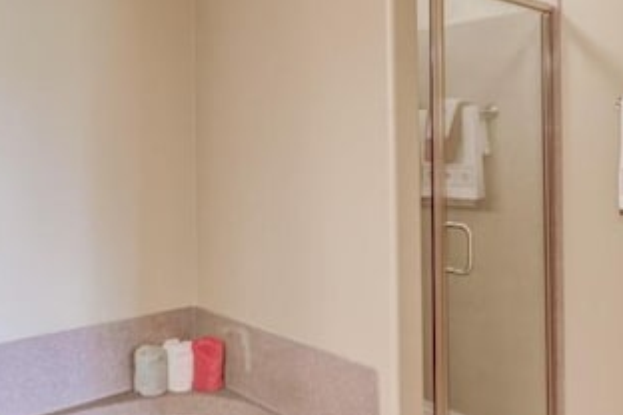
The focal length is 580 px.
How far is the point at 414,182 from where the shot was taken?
5.26 feet

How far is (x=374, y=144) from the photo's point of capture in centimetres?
156

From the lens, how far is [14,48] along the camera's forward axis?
1651 mm

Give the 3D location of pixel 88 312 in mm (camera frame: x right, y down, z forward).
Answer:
(-742, 342, 1915)

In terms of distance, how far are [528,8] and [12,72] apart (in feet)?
6.46

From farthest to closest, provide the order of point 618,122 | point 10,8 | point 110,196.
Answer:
point 618,122
point 110,196
point 10,8

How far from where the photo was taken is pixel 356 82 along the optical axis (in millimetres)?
1579

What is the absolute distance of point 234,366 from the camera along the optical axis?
6.75ft

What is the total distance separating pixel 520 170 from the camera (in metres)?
2.49

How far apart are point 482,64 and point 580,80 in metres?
0.42

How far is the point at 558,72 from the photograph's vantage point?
2462mm

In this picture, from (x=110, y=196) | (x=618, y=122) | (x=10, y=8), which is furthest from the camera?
(x=618, y=122)

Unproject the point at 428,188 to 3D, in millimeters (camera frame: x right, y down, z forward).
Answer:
(402, -76, 2080)

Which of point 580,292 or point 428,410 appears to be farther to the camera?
point 580,292

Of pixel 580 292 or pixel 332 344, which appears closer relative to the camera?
pixel 332 344

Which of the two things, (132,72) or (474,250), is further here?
(474,250)

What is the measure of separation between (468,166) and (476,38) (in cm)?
50

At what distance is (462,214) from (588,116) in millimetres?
658

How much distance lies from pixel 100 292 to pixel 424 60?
137 centimetres

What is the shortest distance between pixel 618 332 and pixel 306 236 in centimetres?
140

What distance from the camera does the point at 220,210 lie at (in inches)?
81.2

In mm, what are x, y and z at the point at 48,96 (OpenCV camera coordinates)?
(-835, -351, 1740)

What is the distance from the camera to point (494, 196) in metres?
2.45
